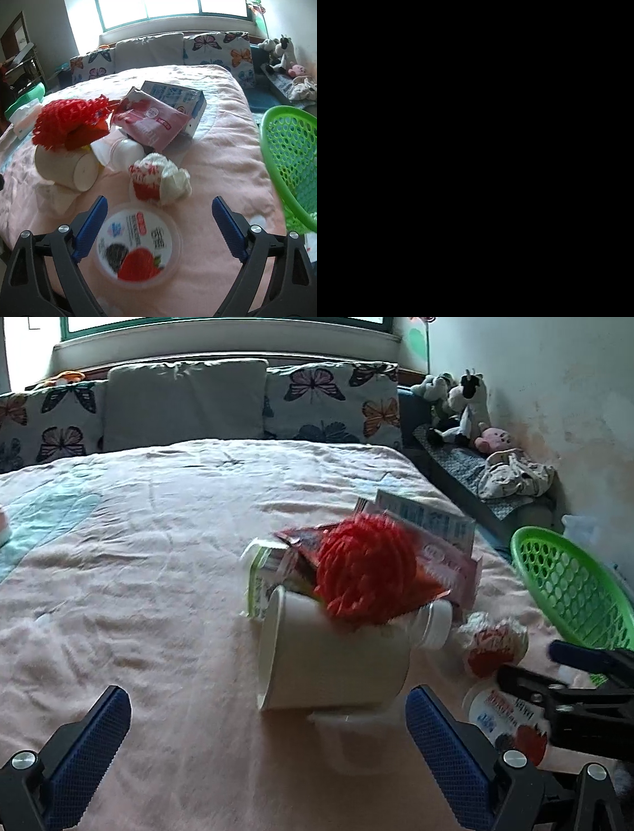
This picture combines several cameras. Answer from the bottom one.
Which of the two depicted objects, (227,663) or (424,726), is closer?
(424,726)

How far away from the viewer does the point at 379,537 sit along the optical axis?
0.564ft

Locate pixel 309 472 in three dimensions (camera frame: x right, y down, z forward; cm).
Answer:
(-0.9, -15.5, 51.0)

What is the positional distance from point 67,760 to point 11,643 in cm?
24.2

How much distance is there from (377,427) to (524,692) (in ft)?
4.10

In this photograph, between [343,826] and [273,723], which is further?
[273,723]

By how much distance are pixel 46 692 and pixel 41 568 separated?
0.562 ft

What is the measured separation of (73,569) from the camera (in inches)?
11.25

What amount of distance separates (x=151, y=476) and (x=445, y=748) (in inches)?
19.76

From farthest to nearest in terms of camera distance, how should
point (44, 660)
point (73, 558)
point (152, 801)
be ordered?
point (73, 558)
point (44, 660)
point (152, 801)

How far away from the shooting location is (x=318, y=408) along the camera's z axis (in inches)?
45.09

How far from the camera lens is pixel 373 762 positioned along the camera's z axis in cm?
18.9

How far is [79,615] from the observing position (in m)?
0.24

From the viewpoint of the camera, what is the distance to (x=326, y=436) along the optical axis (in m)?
1.19

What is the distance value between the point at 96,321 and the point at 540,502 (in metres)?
2.40

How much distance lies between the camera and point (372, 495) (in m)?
0.48

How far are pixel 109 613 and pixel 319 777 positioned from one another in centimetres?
20.9

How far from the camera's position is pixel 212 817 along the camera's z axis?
147mm

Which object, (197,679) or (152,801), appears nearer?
(152,801)

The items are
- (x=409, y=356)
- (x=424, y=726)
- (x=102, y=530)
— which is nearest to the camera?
(x=424, y=726)

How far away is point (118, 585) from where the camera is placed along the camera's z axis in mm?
276

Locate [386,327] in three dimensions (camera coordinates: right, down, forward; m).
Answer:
(0.516, -1.597, 1.790)

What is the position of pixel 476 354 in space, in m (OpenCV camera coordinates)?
(0.757, -0.984, 1.199)
